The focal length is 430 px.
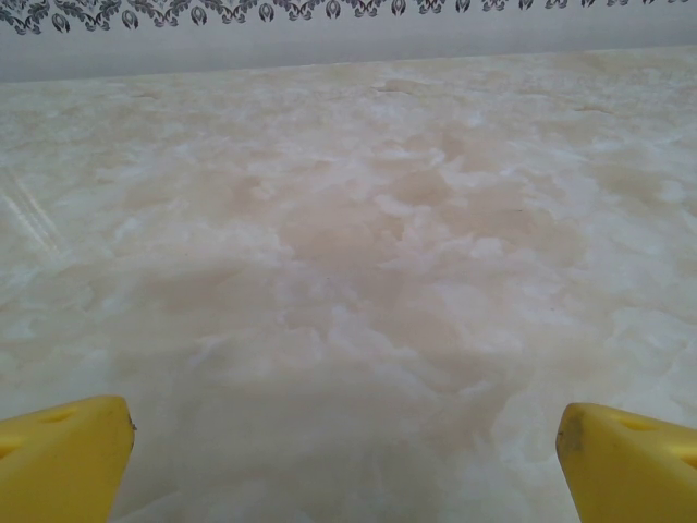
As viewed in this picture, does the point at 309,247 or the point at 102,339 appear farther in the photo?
the point at 309,247

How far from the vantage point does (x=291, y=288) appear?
21.6 cm

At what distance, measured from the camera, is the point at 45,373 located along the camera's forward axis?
186 millimetres

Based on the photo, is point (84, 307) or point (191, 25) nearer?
point (84, 307)

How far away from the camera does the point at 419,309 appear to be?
0.673 ft

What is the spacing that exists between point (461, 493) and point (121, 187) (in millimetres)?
259

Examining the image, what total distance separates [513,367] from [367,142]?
0.621ft

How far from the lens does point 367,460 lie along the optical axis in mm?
158

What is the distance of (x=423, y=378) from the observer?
0.591 ft

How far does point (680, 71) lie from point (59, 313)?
0.513 m

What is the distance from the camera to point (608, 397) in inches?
6.79

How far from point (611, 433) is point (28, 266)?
0.881ft

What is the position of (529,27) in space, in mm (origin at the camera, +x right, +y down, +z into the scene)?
(182, -229, 409)

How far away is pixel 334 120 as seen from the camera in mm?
329

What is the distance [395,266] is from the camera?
22.4 cm

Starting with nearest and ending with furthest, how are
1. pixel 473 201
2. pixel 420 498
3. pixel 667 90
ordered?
1. pixel 420 498
2. pixel 473 201
3. pixel 667 90

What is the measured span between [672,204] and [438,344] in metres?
0.182

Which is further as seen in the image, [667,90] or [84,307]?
[667,90]

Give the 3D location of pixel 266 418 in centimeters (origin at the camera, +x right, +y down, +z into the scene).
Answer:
(-3.0, 6.1, 17.0)

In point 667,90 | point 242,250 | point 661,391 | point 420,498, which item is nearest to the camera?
point 420,498

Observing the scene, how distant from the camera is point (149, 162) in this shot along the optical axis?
11.66 inches

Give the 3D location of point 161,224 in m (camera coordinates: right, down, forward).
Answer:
(-0.106, -0.024, 0.251)

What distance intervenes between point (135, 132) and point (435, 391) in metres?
0.290
